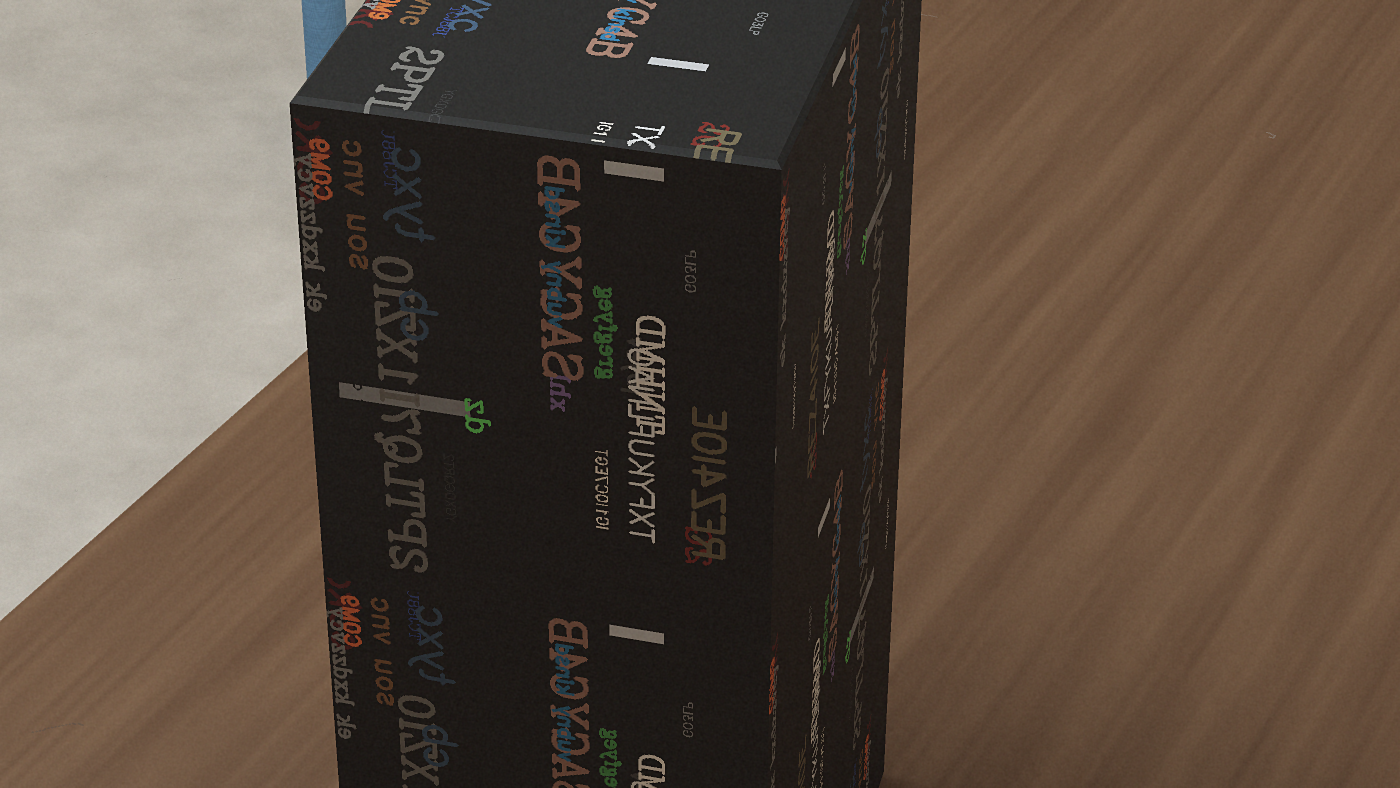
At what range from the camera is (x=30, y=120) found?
218.8 cm

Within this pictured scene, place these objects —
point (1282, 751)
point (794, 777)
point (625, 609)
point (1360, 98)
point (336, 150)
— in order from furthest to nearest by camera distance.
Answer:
point (1360, 98) > point (1282, 751) > point (794, 777) > point (625, 609) > point (336, 150)

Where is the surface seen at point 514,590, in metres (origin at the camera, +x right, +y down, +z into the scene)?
(-0.026, 0.027, 0.462)

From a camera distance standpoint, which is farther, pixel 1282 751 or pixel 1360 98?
pixel 1360 98

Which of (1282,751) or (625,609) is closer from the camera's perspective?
(625,609)

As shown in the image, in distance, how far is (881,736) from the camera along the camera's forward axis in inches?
22.78

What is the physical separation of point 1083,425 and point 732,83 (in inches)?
10.41

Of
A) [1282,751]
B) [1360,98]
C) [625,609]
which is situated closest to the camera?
[625,609]

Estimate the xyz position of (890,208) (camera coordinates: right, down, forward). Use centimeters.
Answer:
(2.9, -2.8, 50.2)

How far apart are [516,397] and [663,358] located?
23 mm

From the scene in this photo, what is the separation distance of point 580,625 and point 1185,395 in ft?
0.843

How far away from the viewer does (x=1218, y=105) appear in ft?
2.595

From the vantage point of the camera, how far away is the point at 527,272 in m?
0.432

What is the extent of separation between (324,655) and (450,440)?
0.174 meters

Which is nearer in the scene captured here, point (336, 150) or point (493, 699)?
point (336, 150)

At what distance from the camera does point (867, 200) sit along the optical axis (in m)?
0.480

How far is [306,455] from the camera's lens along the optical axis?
0.669 meters

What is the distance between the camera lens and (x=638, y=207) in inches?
16.61

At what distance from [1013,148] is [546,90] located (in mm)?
358

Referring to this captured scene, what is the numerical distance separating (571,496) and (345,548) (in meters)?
0.037

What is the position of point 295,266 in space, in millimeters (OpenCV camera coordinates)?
(-249, -79, 2040)

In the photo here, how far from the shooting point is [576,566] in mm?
457

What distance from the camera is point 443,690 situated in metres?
0.476
